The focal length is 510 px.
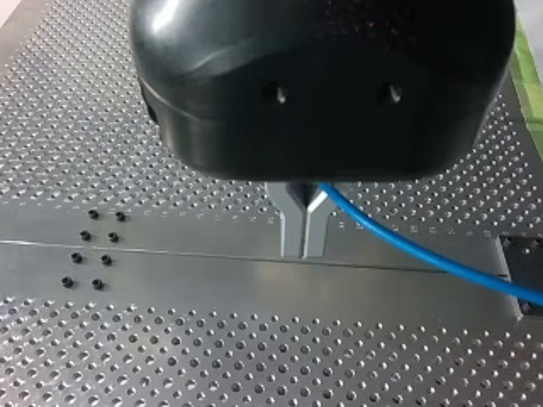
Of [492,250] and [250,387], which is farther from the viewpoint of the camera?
[492,250]

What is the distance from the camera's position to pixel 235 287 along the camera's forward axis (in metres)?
0.515

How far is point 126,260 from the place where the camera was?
1.748 ft

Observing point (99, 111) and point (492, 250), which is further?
point (99, 111)

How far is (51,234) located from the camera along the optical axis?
0.552m

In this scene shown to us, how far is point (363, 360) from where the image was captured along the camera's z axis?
0.466 metres

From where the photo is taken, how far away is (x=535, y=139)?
2.239ft

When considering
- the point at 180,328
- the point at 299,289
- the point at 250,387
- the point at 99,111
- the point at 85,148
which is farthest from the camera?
the point at 99,111

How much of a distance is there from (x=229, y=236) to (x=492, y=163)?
34.4cm

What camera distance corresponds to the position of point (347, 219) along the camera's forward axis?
0.581 metres

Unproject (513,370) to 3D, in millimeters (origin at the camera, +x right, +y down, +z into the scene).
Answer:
(218, 151, 466)

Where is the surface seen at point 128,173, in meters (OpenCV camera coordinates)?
(-0.172, -0.036, 0.618)

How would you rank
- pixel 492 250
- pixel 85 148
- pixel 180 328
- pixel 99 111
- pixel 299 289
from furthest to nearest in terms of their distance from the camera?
pixel 99 111, pixel 85 148, pixel 492 250, pixel 299 289, pixel 180 328

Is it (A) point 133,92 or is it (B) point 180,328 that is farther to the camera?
(A) point 133,92

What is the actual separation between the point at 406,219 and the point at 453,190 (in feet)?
0.262

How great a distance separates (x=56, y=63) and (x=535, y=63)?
72.3 cm

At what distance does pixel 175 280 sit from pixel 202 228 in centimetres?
7.3

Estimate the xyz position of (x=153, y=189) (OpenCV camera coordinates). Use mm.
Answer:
(-138, -17, 603)

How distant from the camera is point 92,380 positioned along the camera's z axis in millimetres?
445

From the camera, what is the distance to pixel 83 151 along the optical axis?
0.641 meters

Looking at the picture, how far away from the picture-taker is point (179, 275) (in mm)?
522

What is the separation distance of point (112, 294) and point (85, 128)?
0.265 metres

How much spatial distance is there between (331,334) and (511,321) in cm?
17.6
